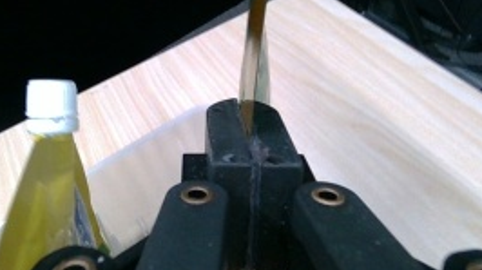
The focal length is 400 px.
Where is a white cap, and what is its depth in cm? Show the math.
Location: (51, 95)
Endpoints: (51, 80), (51, 133)
Size in the image = 133 - 80 = 53 px
Actual size ≈ 2.1 cm
Depth = focal length × actual size / size in the image = 400 × 2.1 / 53 = 15.8 cm
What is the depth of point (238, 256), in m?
0.081
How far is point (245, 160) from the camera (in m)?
0.080
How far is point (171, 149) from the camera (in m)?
0.288
